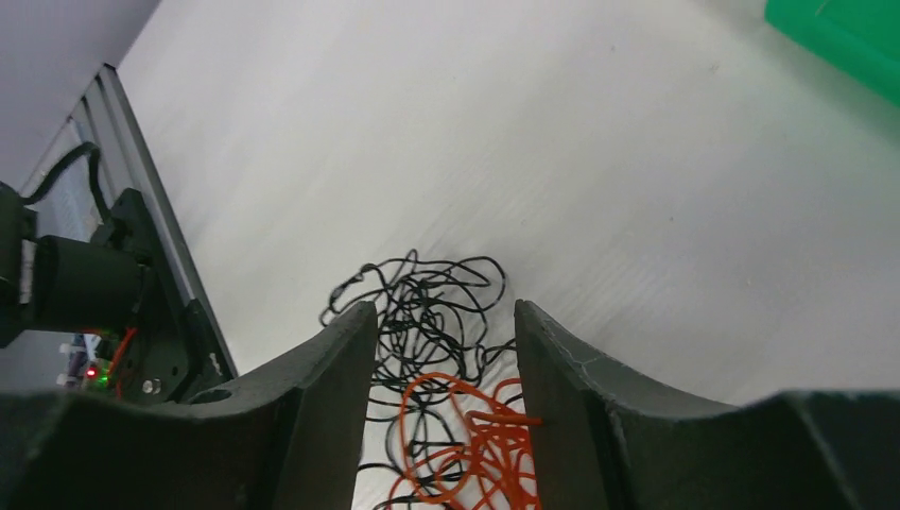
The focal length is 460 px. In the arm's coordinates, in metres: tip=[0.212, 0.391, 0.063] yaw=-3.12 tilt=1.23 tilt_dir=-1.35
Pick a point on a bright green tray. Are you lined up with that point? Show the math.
Bright green tray: pixel (848, 29)
Where the gripper would land if it went straight down: (509, 329)
Gap right in the image ≈ 0.122 m
Gap up in the image ≈ 0.073 m
Image right, in the arm's axes = (cos(yaw), sin(yaw)) = (cos(-3.12), sin(-3.12)) = (-1.000, -0.022)
Image up, in the arm's axes = (-sin(yaw), cos(yaw)) = (0.022, -1.000)
Move = gap right × image right + gap up × image up = 0.122 × (-1.000, -0.022) + 0.073 × (0.022, -1.000) = (-0.120, -0.076) m
Goal = tip + move = (0.212, 0.391) + (-0.120, -0.076) = (0.092, 0.315) m
Distance to move = √((-0.120)² + (-0.076)²) = 0.142 m
Lined up (within 0.02 m)? 0.142 ≥ 0.02, so no
